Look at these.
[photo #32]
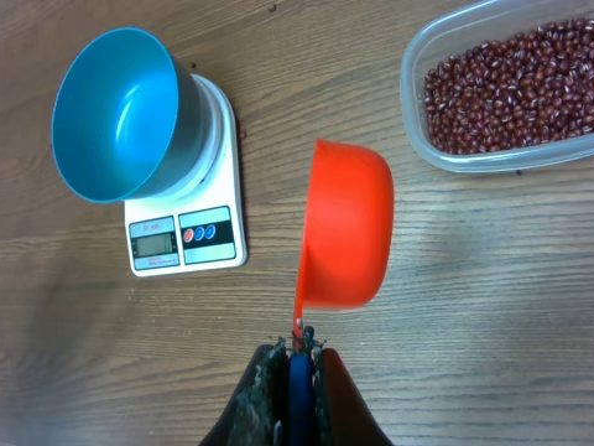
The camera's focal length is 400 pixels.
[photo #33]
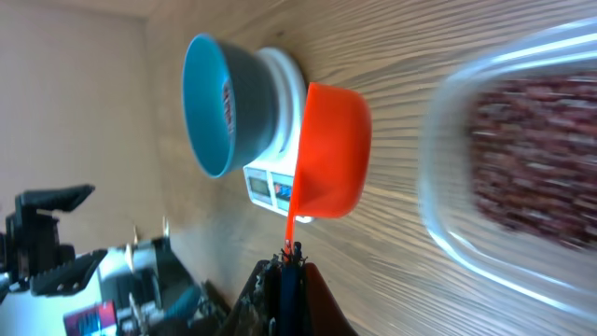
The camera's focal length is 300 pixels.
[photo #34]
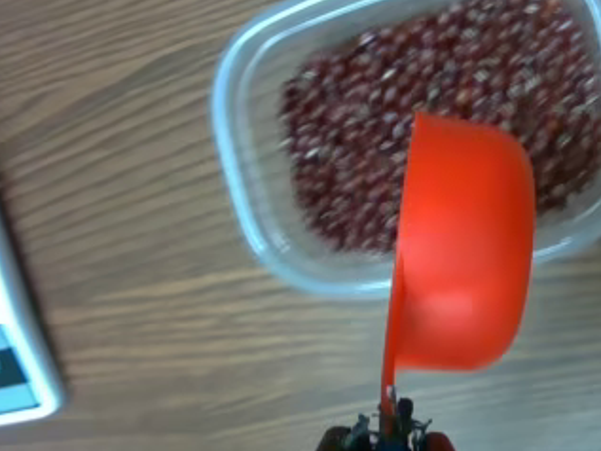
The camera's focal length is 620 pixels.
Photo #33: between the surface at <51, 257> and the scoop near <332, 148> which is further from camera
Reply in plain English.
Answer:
Checking the surface at <51, 257> against the scoop near <332, 148>, the farther from the camera turns out to be the surface at <51, 257>.
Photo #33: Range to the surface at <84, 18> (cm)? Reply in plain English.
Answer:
The surface at <84, 18> lies at roughly 84.2 centimetres from the camera.
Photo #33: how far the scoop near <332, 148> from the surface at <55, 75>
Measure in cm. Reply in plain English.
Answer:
Taking depth into account, the scoop near <332, 148> and the surface at <55, 75> are 101.3 centimetres apart.
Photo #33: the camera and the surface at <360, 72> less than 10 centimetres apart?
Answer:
Nope.
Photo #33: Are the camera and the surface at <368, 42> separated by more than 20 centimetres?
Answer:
Yep.
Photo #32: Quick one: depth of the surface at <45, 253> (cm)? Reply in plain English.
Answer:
The surface at <45, 253> has a depth from the camera of 56.3 centimetres.
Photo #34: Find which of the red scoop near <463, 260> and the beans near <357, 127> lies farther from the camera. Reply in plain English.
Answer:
Between the red scoop near <463, 260> and the beans near <357, 127>, the object deeper in the scene is the beans.
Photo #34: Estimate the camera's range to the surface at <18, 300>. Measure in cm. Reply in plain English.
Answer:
In camera coordinates, the surface at <18, 300> has a depth of 38.3 centimetres.
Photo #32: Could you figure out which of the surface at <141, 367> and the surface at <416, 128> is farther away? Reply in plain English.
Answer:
Ranking the surface at <141, 367> and the surface at <416, 128> by depth, the farther comes out as the surface at <141, 367>.
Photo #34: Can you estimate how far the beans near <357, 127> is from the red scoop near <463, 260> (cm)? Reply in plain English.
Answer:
The vector from the red scoop near <463, 260> to the beans near <357, 127> has a length of 15.7 centimetres.
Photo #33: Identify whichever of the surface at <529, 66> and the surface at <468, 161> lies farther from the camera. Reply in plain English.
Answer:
As for the surface at <529, 66> and the surface at <468, 161>, the farther away is the surface at <468, 161>.
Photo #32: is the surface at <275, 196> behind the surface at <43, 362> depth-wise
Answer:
Nope.
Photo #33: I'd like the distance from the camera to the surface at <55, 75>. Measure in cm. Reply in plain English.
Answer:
From where the picture was taken, the surface at <55, 75> is about 83.0 centimetres away.
